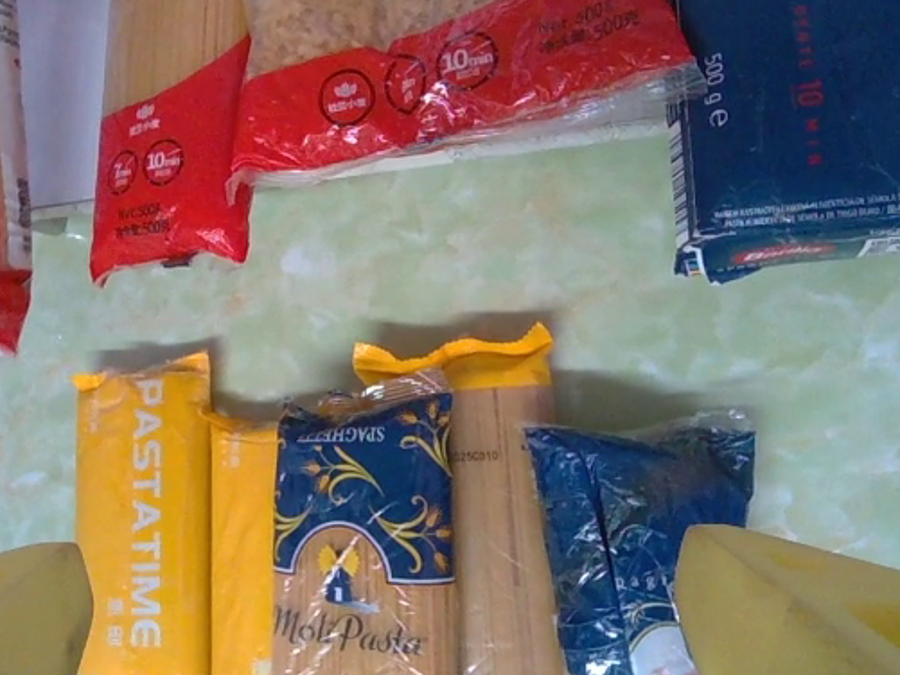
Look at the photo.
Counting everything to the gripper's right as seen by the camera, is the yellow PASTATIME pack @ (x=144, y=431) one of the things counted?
no
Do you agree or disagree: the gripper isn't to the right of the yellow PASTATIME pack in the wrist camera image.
disagree
